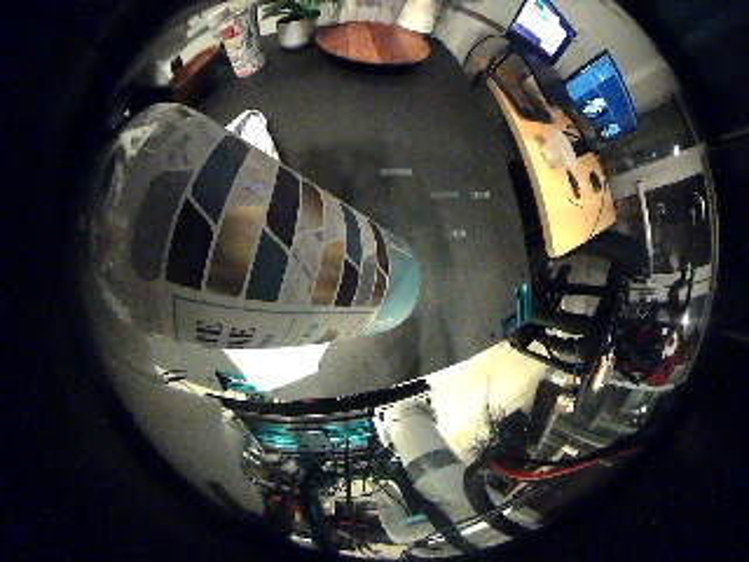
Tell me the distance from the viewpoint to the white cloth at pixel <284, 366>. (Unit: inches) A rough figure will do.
6 inches.
